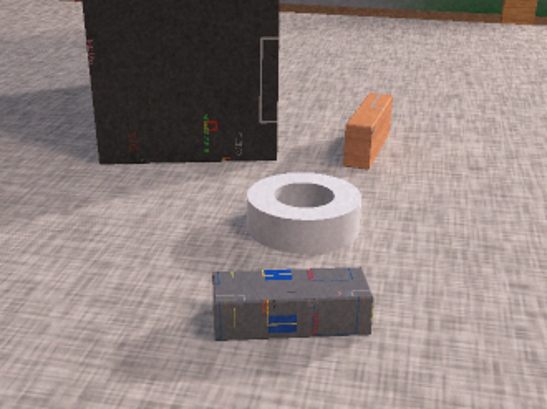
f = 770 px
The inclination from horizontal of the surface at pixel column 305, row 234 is 90 degrees.
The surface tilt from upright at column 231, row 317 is 0 degrees.
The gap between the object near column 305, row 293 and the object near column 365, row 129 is 16 cm.
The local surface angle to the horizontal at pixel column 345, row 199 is 0 degrees.
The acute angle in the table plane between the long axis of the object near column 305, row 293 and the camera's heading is 85 degrees.
